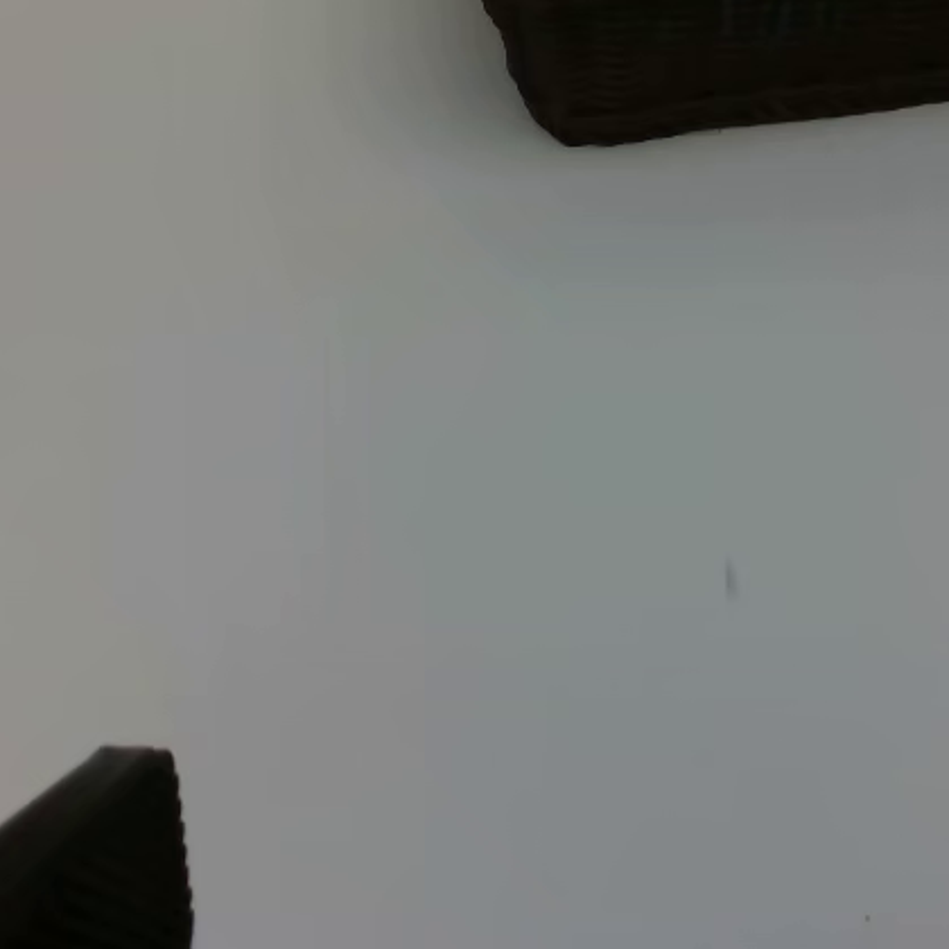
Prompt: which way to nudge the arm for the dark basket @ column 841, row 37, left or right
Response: right

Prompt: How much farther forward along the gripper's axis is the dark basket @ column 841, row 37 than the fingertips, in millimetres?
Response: 377mm

